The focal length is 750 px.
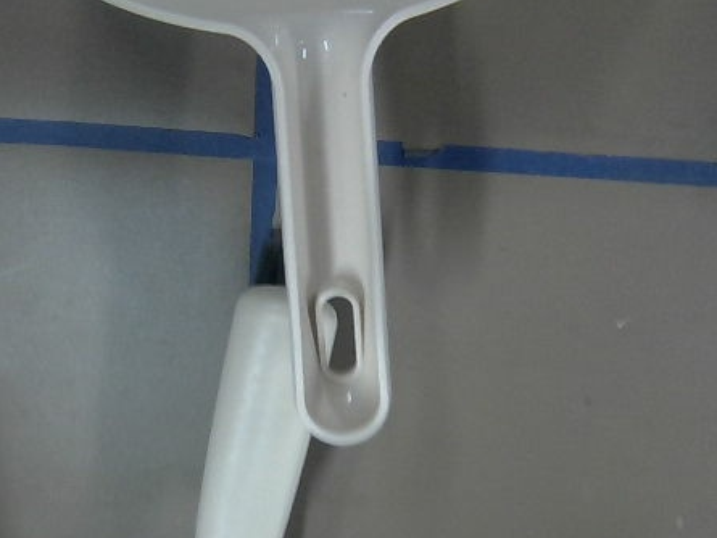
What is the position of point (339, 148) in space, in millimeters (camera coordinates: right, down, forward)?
(-6, -36, 225)

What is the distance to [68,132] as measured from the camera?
29.3 centimetres

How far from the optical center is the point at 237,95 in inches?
11.40

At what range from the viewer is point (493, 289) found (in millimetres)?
323

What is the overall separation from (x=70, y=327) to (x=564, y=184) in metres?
0.220

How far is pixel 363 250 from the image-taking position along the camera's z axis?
0.230m

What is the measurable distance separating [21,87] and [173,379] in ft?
0.457

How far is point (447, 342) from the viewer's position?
1.092ft

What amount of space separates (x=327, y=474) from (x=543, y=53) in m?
0.211

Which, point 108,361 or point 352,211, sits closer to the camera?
point 352,211

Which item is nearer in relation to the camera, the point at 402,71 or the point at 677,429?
the point at 402,71

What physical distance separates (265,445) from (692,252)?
0.630ft

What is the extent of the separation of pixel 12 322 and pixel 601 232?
257 mm

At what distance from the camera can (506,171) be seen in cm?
30.4

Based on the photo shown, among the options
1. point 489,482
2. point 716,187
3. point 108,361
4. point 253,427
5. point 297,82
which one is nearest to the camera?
point 297,82

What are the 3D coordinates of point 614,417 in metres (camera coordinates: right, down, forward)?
(0.117, 0.069, 0.350)

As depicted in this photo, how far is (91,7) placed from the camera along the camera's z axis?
0.905 ft

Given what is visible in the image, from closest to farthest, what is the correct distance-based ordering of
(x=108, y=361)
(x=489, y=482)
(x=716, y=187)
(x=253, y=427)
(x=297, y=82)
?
(x=297, y=82), (x=253, y=427), (x=716, y=187), (x=108, y=361), (x=489, y=482)

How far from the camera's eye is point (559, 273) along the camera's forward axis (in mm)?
322

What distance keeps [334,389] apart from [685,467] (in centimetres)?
21.2

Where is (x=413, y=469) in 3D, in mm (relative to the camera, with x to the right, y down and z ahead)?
(26, 97, 359)

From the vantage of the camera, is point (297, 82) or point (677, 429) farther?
point (677, 429)

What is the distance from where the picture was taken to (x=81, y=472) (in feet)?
1.165
